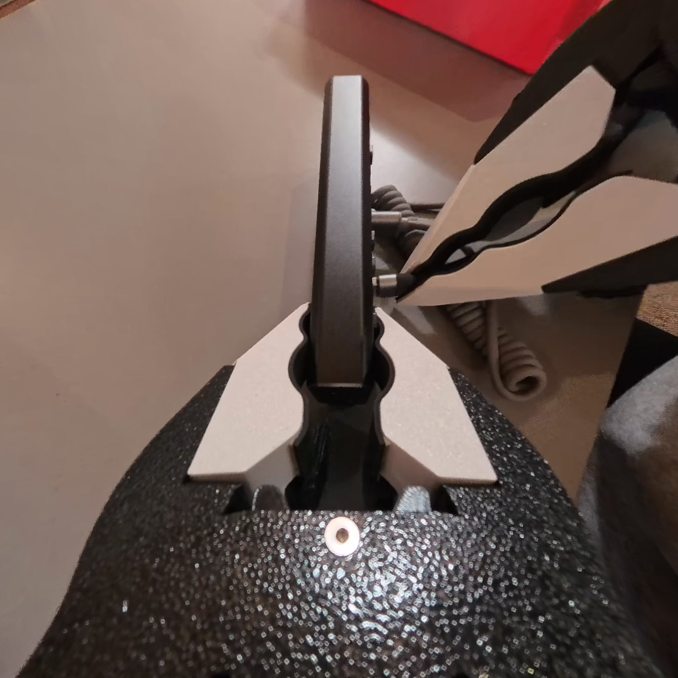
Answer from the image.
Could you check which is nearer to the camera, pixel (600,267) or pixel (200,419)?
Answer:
Pixel (200,419)
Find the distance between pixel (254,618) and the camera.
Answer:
4.1 cm
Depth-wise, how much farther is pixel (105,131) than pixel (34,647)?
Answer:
10.4 cm
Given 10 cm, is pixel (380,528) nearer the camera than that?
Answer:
Yes
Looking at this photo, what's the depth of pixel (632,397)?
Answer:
22.7 cm
